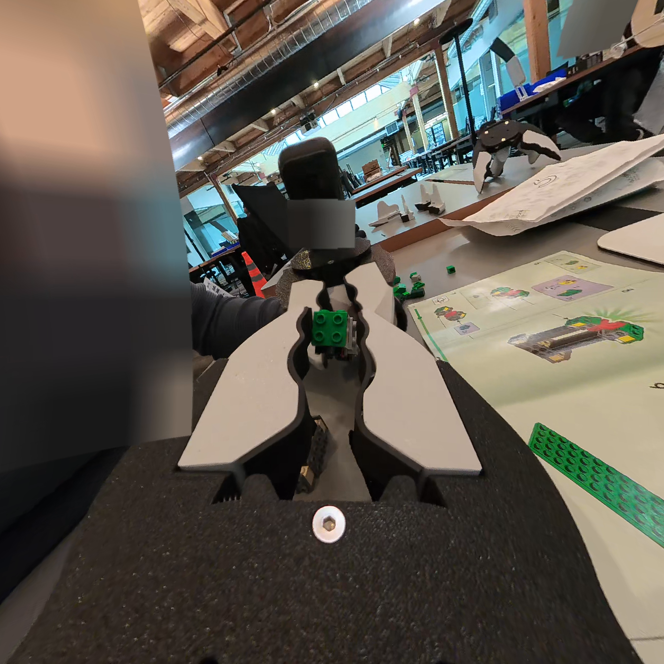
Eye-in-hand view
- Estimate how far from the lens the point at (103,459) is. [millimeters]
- Close to 298 millimeters.
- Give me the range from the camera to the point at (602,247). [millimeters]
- Its depth is about 277 millimeters.
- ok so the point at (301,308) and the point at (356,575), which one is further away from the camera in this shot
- The point at (301,308) is farther.
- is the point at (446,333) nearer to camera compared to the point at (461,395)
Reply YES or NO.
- NO
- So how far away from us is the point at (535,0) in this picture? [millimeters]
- Approximately 3391 millimeters.
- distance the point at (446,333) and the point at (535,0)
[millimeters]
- It comes to 5625 millimeters.
